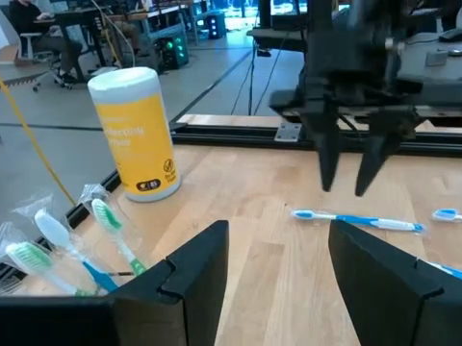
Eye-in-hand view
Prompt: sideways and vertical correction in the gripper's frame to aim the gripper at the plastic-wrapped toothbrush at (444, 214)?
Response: 27.8 centimetres right; 15.5 centimetres down

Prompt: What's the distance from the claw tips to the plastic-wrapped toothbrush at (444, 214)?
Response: 44.9 centimetres

